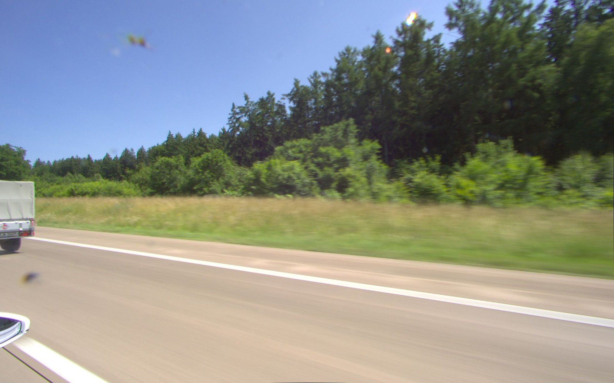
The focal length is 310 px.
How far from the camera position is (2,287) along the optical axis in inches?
216

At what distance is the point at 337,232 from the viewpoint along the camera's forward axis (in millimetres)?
13171

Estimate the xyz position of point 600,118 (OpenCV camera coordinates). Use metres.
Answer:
(30.11, -7.79, 32.21)

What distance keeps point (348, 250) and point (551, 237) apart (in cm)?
584

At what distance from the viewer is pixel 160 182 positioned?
2577 inches

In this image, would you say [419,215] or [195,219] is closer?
[419,215]

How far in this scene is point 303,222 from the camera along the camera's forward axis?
47.3ft

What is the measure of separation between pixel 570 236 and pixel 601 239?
4.60ft

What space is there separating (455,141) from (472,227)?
36.5m

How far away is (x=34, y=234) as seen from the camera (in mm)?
8485

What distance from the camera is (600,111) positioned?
3288 centimetres

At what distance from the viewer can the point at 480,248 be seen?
9118 mm

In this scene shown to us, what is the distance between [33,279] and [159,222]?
42.7 feet

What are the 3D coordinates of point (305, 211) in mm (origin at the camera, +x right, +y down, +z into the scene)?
(-96, 728, 16456)

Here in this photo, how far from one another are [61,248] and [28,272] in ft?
12.8

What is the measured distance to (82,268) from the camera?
695 centimetres

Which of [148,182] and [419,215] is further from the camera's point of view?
[148,182]

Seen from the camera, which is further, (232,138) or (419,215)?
(232,138)

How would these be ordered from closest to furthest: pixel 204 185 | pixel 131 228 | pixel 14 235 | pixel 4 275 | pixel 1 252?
pixel 4 275 < pixel 14 235 < pixel 1 252 < pixel 131 228 < pixel 204 185

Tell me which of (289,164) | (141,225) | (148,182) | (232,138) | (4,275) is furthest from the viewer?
(232,138)

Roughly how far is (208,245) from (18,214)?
4.96 meters

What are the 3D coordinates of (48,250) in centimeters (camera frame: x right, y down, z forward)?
(-780, 155, 944)

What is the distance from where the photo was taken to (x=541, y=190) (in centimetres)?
2602
